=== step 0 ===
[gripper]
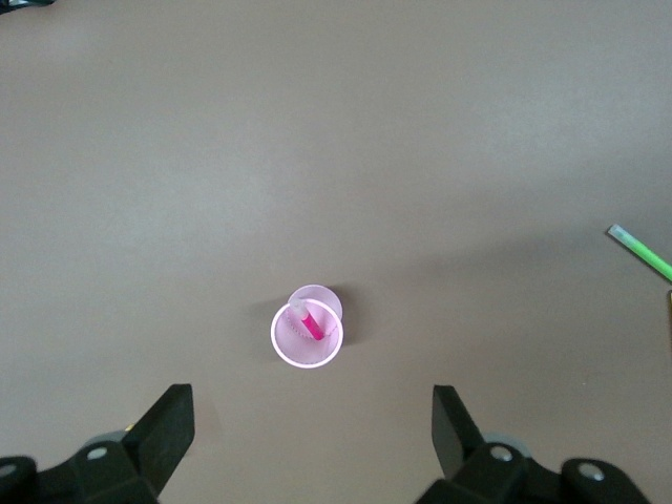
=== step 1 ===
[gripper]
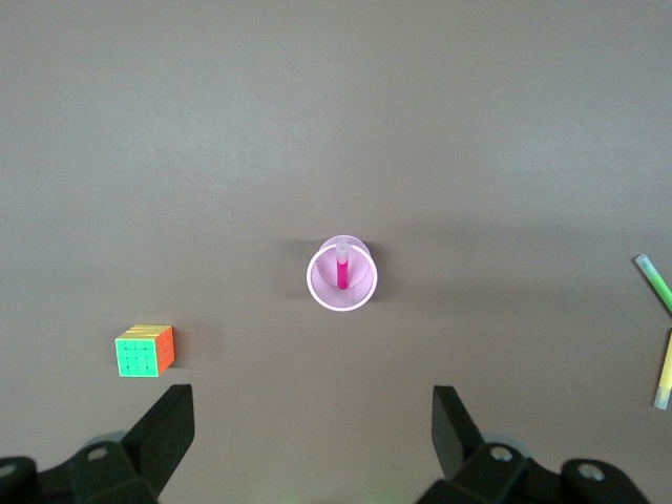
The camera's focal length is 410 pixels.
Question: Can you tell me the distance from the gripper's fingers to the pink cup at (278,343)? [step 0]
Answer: 0.366 m

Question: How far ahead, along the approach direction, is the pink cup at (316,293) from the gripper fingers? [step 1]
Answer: 0.371 m

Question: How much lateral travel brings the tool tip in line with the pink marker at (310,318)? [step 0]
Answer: 0.028 m to the left

